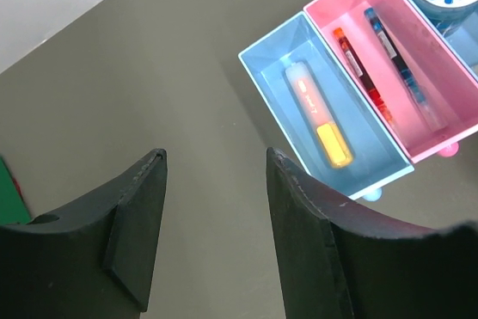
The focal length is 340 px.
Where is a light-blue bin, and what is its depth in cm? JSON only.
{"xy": [381, 162], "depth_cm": 33.1}
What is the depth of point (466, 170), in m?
0.312
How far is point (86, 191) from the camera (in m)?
0.446
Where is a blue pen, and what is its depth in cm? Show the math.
Position in the image: (434, 123)
Opposite edges: (366, 10), (439, 129)
Size in the image = sqrt((439 - 366)^2 + (129 - 10)^2) = 140 px
Real size: about 14.0 cm
Distance = focal length * real size / size in the image = 340 * 14.0 / 140 = 34.0 cm
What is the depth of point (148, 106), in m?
0.435
